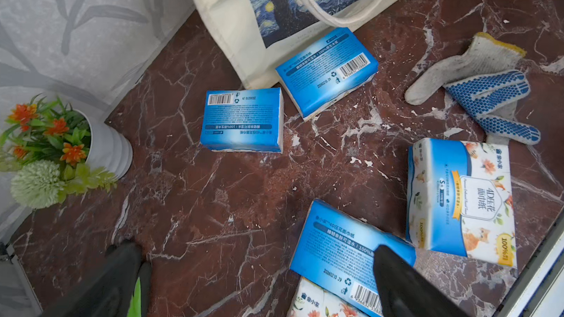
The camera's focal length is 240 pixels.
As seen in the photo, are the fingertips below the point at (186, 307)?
No.
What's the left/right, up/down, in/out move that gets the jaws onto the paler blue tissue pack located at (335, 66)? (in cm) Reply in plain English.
For the jaws to reach the paler blue tissue pack located at (335, 66), they need to travel 12.2 cm right, 0.1 cm up and 29.8 cm forward.
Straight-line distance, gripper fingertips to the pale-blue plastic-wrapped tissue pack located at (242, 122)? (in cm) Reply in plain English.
From the fingertips, the distance to the pale-blue plastic-wrapped tissue pack located at (242, 122) comes to 28.5 cm.
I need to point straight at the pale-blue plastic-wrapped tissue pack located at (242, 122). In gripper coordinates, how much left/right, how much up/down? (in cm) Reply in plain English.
The sideways and vertical offset from the gripper's axis to the pale-blue plastic-wrapped tissue pack located at (242, 122) is 2.2 cm left and 7.8 cm down.
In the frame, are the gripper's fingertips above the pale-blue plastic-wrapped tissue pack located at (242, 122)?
No.
